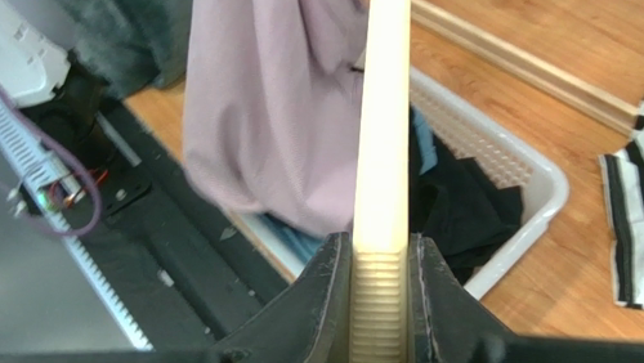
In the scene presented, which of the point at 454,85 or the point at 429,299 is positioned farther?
the point at 454,85

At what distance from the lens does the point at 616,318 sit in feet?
1.810

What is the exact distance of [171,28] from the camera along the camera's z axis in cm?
77.8

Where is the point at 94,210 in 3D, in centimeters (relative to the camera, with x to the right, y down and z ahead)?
(-27.7, 3.5, 71.1)

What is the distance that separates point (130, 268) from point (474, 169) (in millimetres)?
409

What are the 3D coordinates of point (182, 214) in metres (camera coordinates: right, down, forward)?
(-0.169, 0.040, 0.704)

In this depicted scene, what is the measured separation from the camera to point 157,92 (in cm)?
83.7

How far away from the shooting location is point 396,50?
149 mm

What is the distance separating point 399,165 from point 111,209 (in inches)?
25.42

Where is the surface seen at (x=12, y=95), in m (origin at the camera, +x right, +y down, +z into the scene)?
(-0.326, -0.091, 0.619)

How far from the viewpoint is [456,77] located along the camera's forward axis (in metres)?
0.773

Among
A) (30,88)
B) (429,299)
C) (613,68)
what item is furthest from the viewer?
(613,68)

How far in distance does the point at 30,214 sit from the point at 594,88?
2.397 feet

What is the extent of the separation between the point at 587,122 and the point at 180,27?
1.858ft

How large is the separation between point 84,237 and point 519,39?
652mm

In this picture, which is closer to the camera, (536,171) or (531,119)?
(536,171)

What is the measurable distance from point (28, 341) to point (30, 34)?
12.93 inches

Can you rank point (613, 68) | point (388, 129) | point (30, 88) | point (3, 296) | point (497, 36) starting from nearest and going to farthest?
point (388, 129) → point (30, 88) → point (3, 296) → point (613, 68) → point (497, 36)

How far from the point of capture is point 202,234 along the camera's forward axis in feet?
2.248

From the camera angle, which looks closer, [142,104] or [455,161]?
[455,161]

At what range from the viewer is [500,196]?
55.5 cm

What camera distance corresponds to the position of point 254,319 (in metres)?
0.087

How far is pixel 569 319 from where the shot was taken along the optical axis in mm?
559
